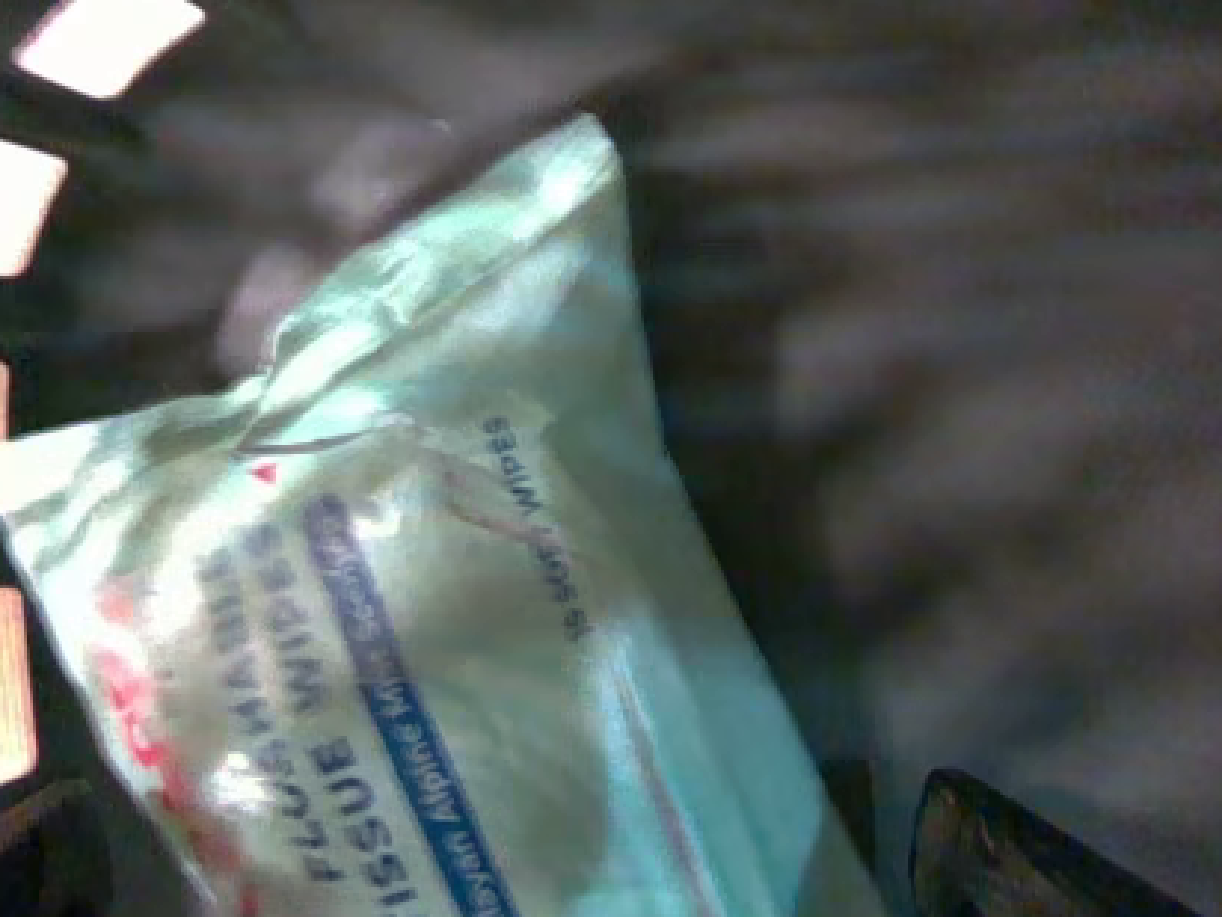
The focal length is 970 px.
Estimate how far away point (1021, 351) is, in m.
0.103
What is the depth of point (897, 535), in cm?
11.0
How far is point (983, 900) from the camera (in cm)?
7.8
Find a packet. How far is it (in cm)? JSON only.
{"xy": [443, 725], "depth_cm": 8.4}
